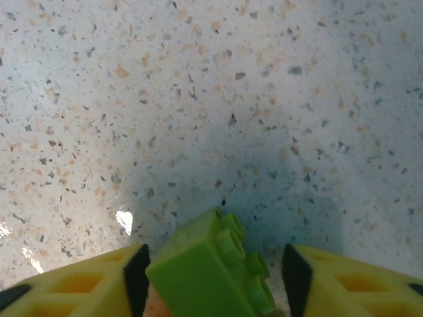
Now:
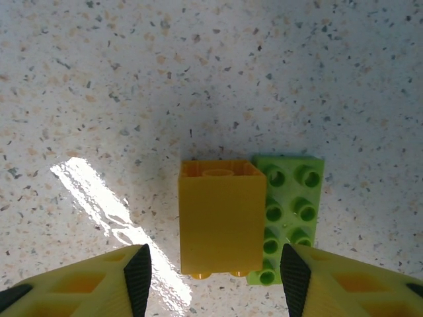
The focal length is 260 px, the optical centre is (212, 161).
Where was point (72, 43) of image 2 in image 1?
[27, 198]
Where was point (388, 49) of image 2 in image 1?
[402, 201]
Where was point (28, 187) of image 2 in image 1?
out of view
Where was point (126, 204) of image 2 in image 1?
out of view
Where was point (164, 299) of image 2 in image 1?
out of view
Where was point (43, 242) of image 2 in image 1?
out of view
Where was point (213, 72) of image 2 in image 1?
[169, 229]
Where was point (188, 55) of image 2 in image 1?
[141, 210]
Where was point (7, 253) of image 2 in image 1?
out of view
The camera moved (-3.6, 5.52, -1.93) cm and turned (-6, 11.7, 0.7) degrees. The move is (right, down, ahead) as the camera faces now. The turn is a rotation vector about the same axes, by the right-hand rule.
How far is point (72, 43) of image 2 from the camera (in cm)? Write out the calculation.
Match in image 1: (27, 198)
Lens distortion: small
Without the rotation = (27, 198) rotated by (6, -11.7, -0.7) degrees = (-65, 178)
Parallax in x = -65 - 72 = -137 px
Pixels from centre = -65 - 212 = -277 px
Depth = (focal length · move right - pixels from centre · move ahead) / parallax = (260 · (-3.6) - (-277) · (-1.93)) / (-137) = (-936 - 534.61) / (-137) = -1470.61 / (-137) = 10.7 cm
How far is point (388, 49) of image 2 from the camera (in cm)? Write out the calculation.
Match in image 1: (402, 201)
Lens distortion: small
Without the rotation = (402, 201) rotated by (6, -11.7, -0.7) degrees = (329, 169)
Parallax in y = 169 - 49 = 120 px
Pixels from centre = 169 - 161 = 8 px
Depth = (focal length · move down - pixels from centre · move ahead) / parallax = (260 · 5.52 - 8 · (-1.93)) / 120 = (1435.2 - (-15.44)) / 120 = 1450.64 / 120 = 12.1 cm
